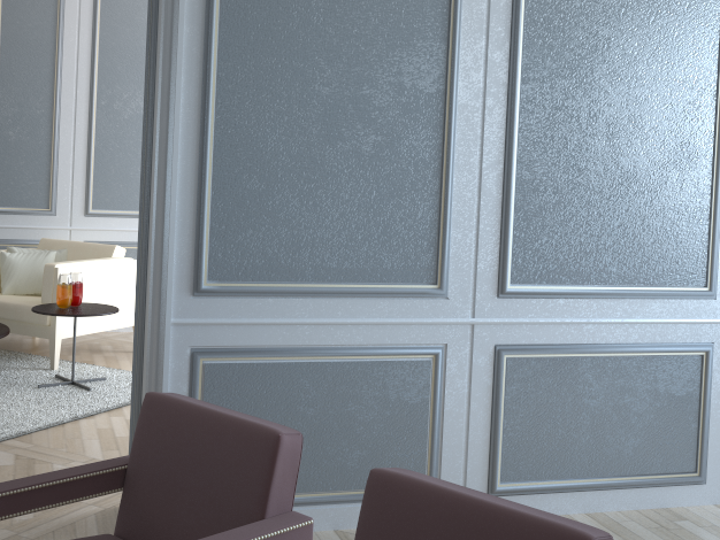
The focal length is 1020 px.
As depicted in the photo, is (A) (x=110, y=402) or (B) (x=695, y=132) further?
(A) (x=110, y=402)

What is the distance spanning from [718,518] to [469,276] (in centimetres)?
123

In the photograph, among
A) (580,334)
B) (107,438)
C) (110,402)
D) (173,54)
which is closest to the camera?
(173,54)

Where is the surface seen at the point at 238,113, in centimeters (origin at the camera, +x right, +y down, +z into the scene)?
(-37, -47, 304)

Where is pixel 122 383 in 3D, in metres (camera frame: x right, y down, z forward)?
(-1.18, 0.56, 5.13)

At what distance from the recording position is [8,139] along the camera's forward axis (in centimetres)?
627

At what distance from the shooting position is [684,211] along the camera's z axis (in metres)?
3.56

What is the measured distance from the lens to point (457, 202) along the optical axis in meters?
3.30

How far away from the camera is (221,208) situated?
10.0 ft

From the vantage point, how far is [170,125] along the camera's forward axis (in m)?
2.99

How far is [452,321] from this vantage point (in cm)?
333

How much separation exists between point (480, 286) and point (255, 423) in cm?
143

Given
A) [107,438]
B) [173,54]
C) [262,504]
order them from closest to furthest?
[262,504] → [173,54] → [107,438]

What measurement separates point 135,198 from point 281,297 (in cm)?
364

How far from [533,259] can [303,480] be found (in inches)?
40.8

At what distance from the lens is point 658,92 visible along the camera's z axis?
348cm

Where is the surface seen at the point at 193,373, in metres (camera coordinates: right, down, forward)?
(-0.50, 0.31, 3.09)

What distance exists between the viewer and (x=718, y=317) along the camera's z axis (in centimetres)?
365

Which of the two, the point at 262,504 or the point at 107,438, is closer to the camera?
the point at 262,504

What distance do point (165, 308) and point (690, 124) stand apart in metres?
1.90

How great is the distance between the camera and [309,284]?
317 centimetres

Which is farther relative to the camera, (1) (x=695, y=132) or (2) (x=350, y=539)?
(1) (x=695, y=132)

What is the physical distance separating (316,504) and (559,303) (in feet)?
3.39
